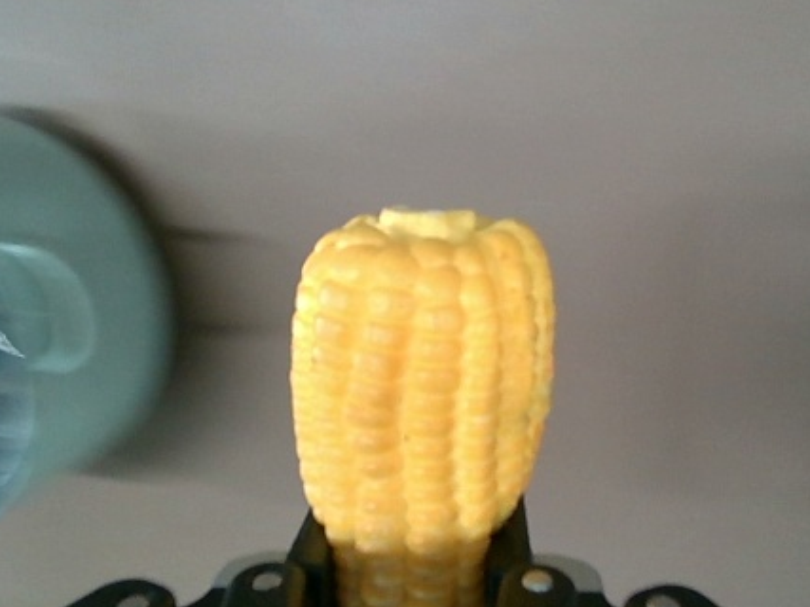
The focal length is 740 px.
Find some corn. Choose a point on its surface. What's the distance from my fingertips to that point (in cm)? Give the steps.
Where the fingertips would meet: pixel (425, 526), depth ≈ 16.4 cm
Corn: pixel (423, 308), depth ≈ 12.2 cm
Ahead = object depth - fingertip depth = 12.2 - 16.4 = -4.2 cm
Right of the fingertips ≈ 0.3 cm
Down from the fingertips ≈ -5.2 cm
Total distance = √(ahead² + right² + down²) = √((-4.2)² + 0.3² + (-5.2)²) = 6.7 cm
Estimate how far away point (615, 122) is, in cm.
40.0
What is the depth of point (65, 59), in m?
0.477
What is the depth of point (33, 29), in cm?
47.8
